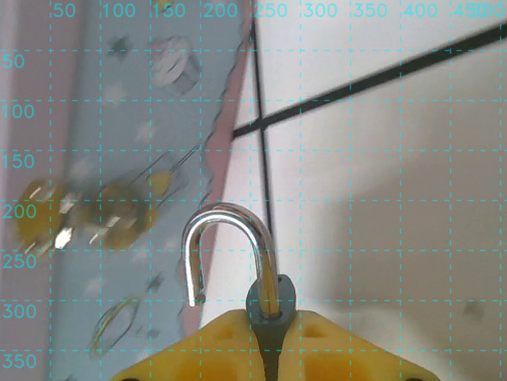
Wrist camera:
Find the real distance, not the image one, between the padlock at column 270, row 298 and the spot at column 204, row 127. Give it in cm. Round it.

I'd say 7 centimeters.

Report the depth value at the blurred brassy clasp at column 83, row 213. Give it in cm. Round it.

Roughly 12 centimeters.

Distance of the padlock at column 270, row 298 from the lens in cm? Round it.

Estimated at 9 centimeters.

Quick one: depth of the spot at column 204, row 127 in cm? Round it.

Its depth is about 14 centimeters.

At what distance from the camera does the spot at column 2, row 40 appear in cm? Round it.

It's roughly 10 centimeters from the lens.

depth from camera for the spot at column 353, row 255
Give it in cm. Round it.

Depth: 11 centimeters.

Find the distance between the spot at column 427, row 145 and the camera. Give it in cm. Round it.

Maybe 9 centimeters.

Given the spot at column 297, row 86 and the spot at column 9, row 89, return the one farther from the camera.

Probably the spot at column 297, row 86.

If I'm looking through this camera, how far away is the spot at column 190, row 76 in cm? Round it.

The spot at column 190, row 76 sits about 13 centimeters away.

